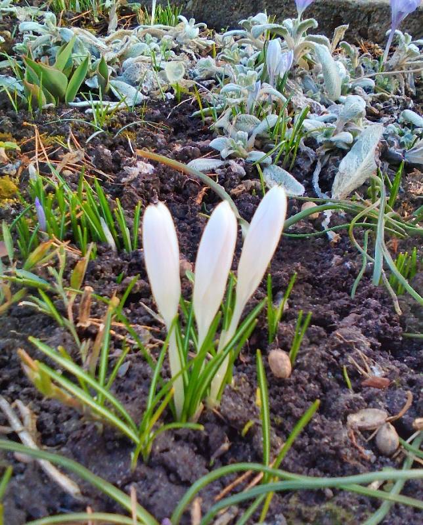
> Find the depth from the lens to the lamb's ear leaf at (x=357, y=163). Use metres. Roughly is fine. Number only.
0.53
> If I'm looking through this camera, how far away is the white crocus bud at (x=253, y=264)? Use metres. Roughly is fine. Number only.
0.33
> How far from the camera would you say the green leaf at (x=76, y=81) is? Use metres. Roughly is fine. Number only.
0.63
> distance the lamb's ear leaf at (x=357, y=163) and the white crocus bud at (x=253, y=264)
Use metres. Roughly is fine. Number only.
0.23
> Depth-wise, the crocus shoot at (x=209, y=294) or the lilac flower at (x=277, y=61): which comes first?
crocus shoot
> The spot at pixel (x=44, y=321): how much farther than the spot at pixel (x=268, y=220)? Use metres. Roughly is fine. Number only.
0.09
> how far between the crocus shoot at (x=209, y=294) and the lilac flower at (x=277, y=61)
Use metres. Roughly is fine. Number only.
0.35
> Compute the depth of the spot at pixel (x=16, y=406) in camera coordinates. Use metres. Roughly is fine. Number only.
0.36
